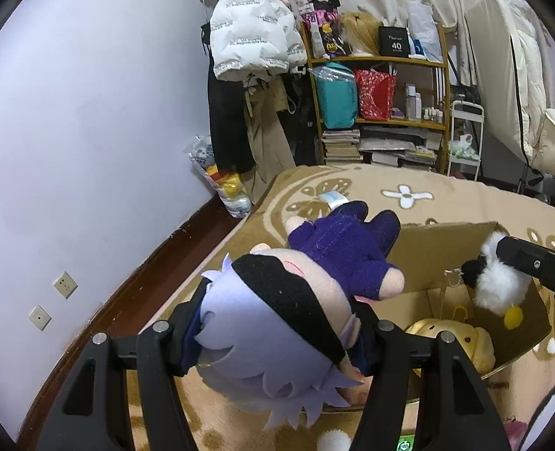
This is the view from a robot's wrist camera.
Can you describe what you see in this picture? Your black gripper is in front of an open container of soft toys, with a purple and white toy close to the camera, a patterned bed behind it, and a cluttered shelf and hanging clothes at the back of the room.
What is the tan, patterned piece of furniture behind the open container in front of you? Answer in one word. Bed
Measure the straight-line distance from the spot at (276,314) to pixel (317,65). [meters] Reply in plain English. approx 1.145 metres
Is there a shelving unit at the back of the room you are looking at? Yes, there is a shelving unit against the back of the room.
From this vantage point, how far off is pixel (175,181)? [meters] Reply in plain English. About 1.034 metres from the camera.
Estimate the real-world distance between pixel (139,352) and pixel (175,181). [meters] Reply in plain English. 1.116 metres
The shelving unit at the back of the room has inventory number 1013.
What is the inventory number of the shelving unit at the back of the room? The shelving unit's inventory number is 1013.
